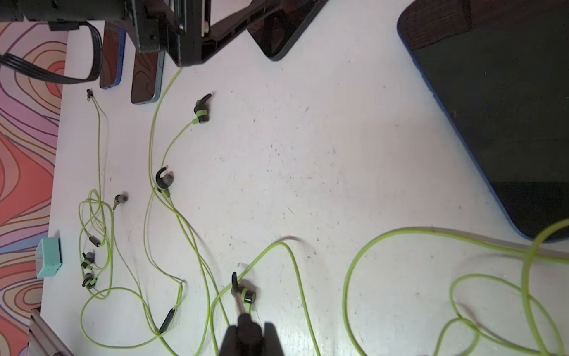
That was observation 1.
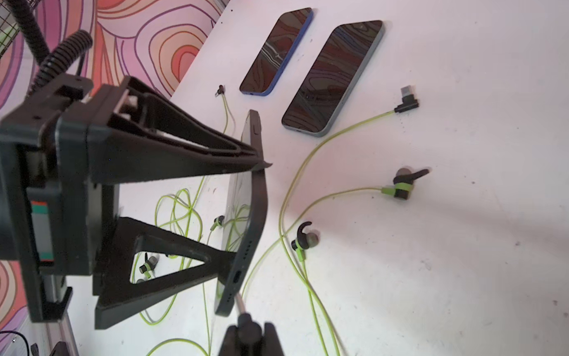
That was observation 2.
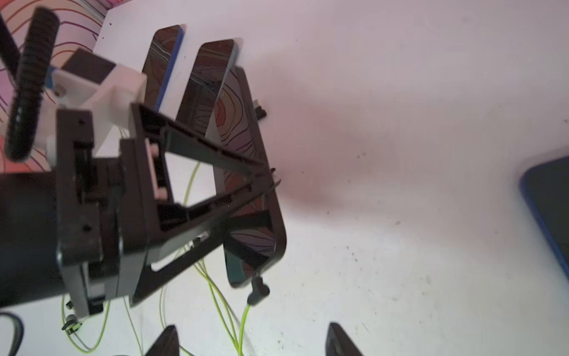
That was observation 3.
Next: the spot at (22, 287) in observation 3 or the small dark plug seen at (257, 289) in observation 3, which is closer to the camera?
the spot at (22, 287) in observation 3

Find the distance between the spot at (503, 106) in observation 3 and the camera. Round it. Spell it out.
twenty-three centimetres

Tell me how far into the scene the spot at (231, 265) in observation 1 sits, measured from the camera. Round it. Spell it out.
twenty-seven centimetres

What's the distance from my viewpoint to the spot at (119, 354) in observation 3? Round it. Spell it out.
thirty-two centimetres

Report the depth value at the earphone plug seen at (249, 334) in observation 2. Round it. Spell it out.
eight centimetres

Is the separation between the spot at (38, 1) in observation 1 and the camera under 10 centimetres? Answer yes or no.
no

